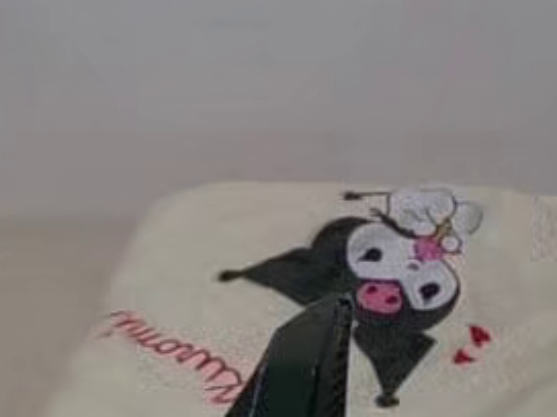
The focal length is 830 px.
Out of point (293, 413) and point (361, 317), which is closer in?

Point (293, 413).

For this image, is point (496, 45) less than 2000 millimetres away from the camera? (Y/N)

Y.

What depth would a depth sensor at the camera report for point (37, 323)?

838 millimetres.

What is the depth value of point (48, 125)?

936 millimetres.

Estimate the camera's range to point (273, 13).

868 millimetres.

distance camera point (547, 52)

850 millimetres.

Measure how far point (48, 125) and point (547, 52) are from each other.

538 millimetres.

